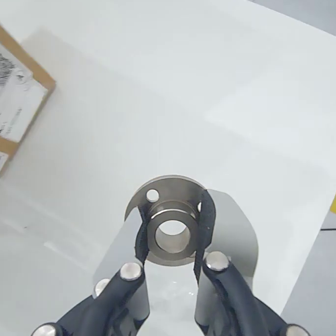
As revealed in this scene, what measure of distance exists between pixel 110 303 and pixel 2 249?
0.297 metres

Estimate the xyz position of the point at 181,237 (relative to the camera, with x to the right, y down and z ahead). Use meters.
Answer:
(0.006, 0.039, 0.125)

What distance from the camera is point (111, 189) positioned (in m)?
0.290

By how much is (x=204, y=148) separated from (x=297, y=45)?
178 millimetres

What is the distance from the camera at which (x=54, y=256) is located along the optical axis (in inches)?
11.02

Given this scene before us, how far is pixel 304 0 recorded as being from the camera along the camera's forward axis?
97.7 centimetres

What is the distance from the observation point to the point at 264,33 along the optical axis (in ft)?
0.997

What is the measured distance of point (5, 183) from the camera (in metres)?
0.306

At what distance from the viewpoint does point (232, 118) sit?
0.290m

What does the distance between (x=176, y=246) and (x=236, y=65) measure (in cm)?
25.7

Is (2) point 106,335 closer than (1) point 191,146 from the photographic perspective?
Yes

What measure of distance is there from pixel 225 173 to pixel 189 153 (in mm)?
50

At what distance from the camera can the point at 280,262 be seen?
25.1cm

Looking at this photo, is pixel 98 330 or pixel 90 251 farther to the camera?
pixel 90 251

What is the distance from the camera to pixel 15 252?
0.286 metres

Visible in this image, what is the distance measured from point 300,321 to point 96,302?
3.204ft

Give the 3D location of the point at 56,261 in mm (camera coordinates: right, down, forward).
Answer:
(-137, 115, 279)

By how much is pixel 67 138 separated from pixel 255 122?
235mm

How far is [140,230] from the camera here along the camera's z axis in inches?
4.14

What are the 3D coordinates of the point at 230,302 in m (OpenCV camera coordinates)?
(0.018, 0.041, 0.066)

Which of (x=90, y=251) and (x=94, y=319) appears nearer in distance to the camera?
(x=94, y=319)
